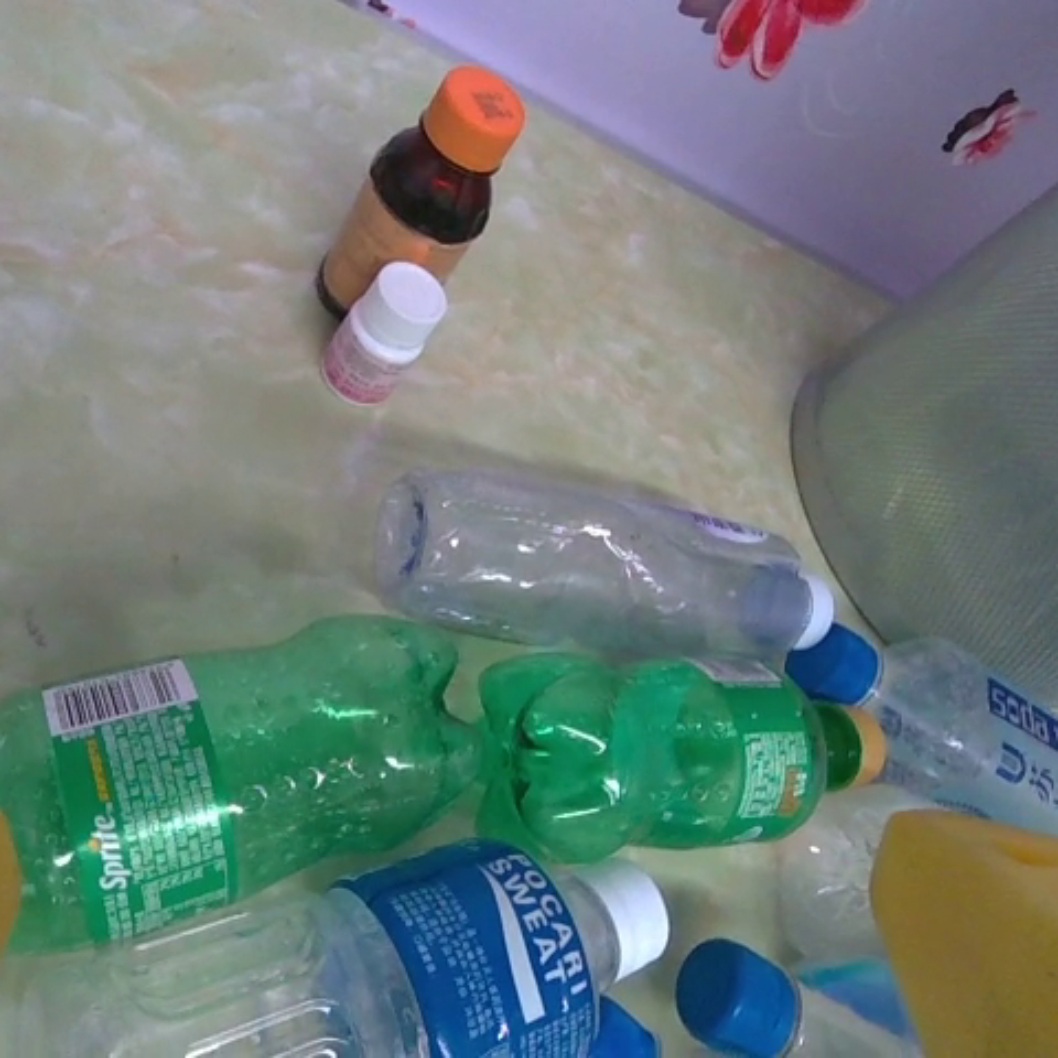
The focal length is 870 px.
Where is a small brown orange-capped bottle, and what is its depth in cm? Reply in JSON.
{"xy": [419, 210], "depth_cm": 28.2}
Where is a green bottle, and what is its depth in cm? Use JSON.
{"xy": [668, 754], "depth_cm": 25.2}
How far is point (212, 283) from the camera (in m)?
0.314
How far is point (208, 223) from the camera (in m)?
0.324
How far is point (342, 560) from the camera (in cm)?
29.1
